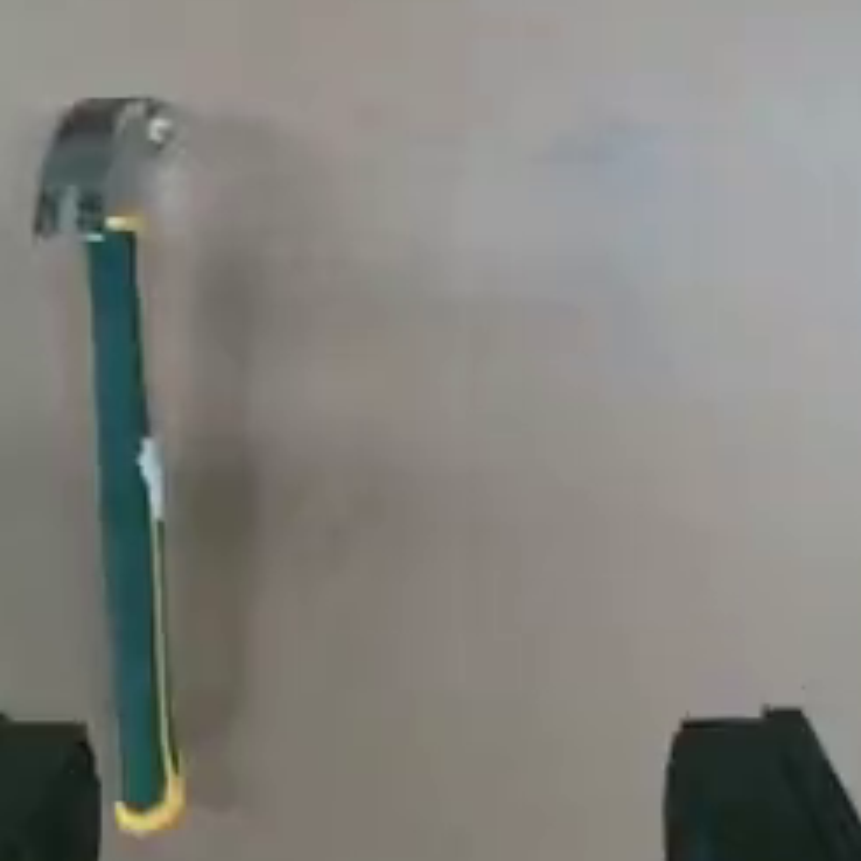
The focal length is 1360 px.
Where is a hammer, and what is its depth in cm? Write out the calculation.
Position in the image: (103, 148)
Edges: (103, 99), (113, 701)
Apparent size = √((113 − 103)² + (701 − 99)²) = 602 px
Physical size ≈ 24.0 cm
Depth = focal length × physical size / apparent size = 1360 × 24.0 / 602 = 54.2 cm
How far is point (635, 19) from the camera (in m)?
0.52
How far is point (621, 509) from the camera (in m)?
0.53
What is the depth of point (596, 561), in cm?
53.5
